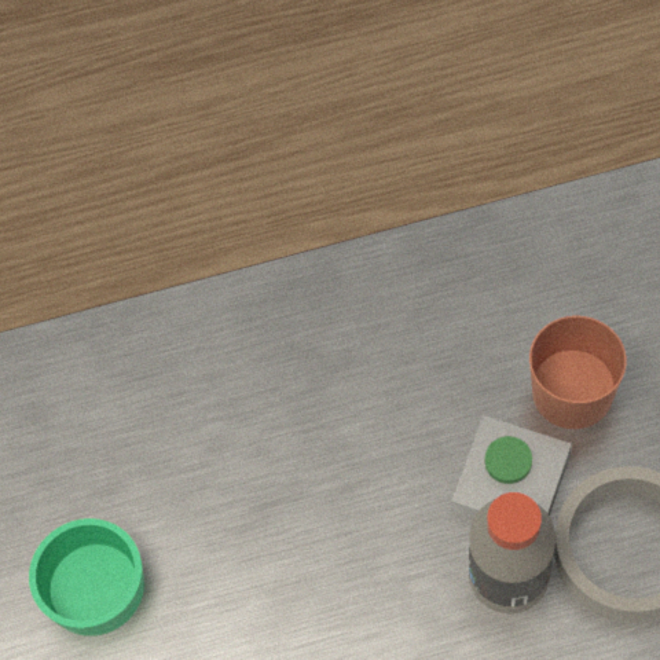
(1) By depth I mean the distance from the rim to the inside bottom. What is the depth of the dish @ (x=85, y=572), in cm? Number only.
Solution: 2.8
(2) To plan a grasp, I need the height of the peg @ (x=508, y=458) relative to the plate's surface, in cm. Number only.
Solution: 0.7
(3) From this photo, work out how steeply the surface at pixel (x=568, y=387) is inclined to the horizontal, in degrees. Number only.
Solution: 0
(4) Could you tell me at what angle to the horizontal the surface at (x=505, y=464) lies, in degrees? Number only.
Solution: 0
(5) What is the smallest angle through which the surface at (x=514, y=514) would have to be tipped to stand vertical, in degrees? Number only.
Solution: 90
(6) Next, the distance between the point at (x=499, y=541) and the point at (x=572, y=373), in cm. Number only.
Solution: 17.8
